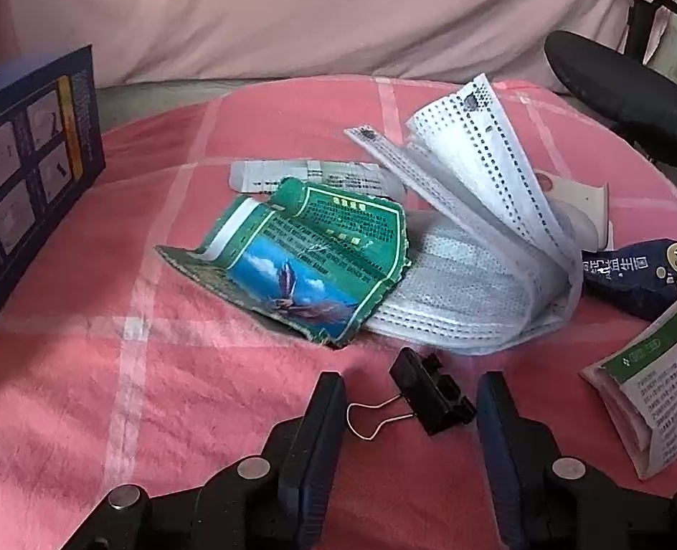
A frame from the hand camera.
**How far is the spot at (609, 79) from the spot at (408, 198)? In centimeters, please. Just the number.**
63.2

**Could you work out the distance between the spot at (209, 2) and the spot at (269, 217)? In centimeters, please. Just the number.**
100.9

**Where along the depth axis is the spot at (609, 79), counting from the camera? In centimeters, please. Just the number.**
58.1

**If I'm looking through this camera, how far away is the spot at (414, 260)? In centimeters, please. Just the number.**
14.9

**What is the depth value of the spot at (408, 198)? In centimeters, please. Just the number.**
20.1

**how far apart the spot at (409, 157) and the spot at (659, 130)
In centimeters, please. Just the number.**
64.3

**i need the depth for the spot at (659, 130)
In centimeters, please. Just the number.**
52.8

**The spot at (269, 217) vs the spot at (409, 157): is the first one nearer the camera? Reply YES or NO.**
NO.

